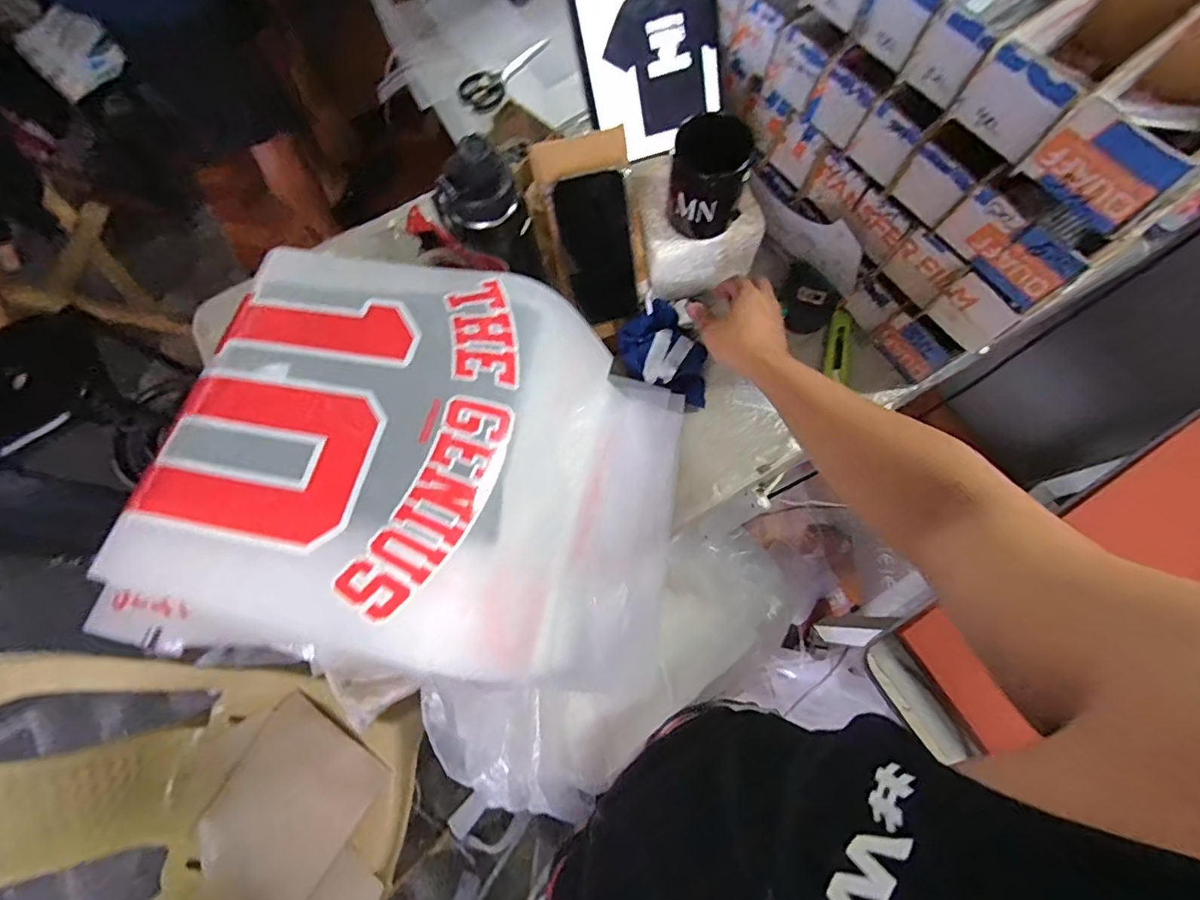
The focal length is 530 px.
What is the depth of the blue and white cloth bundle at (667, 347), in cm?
63.8
